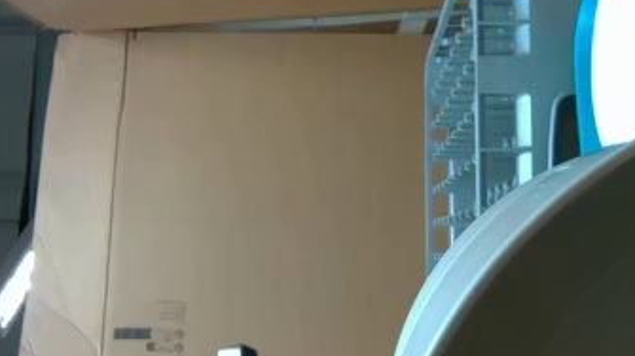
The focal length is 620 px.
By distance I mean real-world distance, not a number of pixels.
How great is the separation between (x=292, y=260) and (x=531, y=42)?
659 mm

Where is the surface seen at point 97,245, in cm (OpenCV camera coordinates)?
(-37.8, 11.9, 110.5)

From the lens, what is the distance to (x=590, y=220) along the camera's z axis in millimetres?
114

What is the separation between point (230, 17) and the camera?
1049mm

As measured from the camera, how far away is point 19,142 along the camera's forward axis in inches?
109.11

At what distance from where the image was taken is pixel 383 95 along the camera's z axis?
1.151 metres

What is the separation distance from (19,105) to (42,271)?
6.365 feet

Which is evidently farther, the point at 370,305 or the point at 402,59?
the point at 402,59

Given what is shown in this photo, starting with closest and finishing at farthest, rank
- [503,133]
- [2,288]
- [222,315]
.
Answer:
[503,133]
[222,315]
[2,288]

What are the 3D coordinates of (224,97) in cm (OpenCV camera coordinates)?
(-16.4, -14.3, 115.1)

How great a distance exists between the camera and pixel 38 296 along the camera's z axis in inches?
42.90

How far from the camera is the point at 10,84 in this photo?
9.243ft

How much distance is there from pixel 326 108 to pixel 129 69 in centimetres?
36.2

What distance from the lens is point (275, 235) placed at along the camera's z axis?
110.5 cm

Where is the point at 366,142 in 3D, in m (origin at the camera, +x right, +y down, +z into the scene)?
(0.093, -0.063, 1.134)

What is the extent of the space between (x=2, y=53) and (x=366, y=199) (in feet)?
7.581

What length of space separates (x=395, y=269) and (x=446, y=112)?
330mm

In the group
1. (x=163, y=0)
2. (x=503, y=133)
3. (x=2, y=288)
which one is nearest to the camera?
(x=503, y=133)

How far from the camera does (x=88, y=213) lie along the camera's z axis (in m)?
1.116

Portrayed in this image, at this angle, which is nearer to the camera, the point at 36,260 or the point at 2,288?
the point at 36,260

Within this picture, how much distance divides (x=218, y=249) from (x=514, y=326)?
101.2cm

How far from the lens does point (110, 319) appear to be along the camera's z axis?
3.547ft

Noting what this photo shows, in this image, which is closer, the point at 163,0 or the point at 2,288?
the point at 163,0
